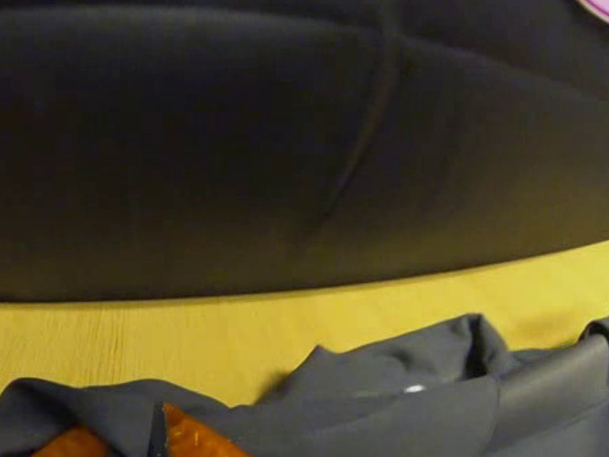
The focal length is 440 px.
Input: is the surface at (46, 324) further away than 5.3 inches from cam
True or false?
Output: True.
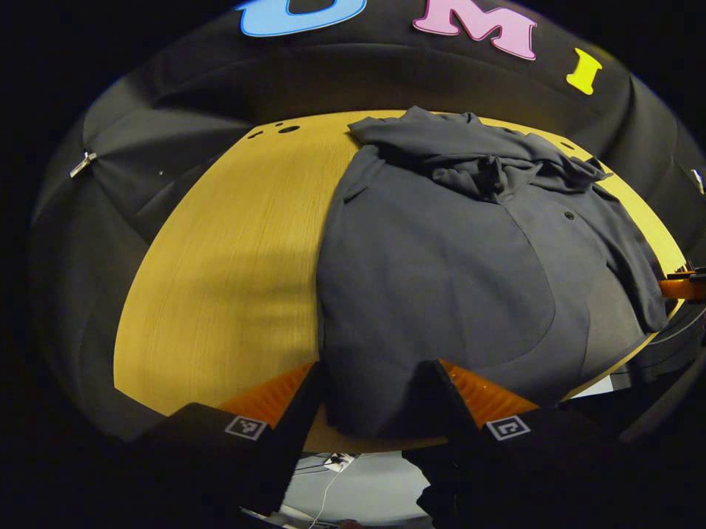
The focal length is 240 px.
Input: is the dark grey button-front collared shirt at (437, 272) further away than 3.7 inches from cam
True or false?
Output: True.
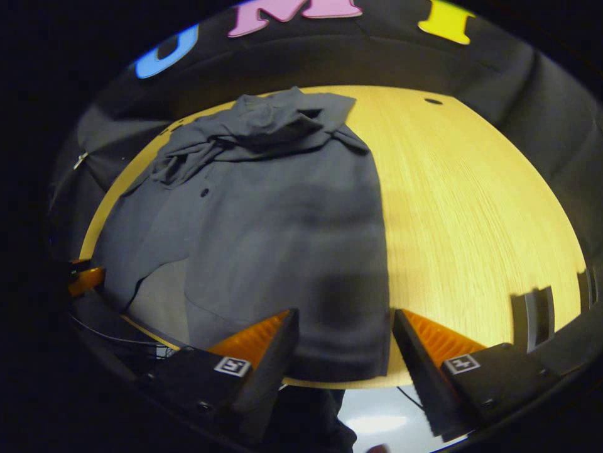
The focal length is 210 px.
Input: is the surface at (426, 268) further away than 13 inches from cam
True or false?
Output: False.
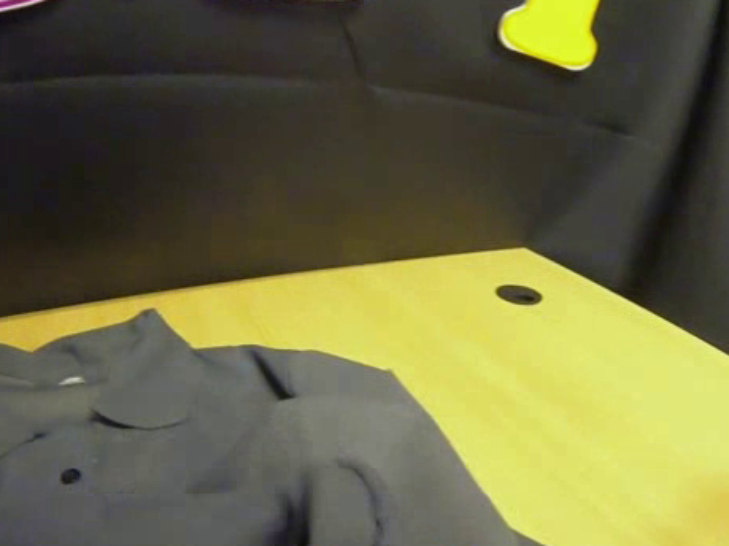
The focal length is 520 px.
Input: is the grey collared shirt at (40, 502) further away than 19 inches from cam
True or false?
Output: False.
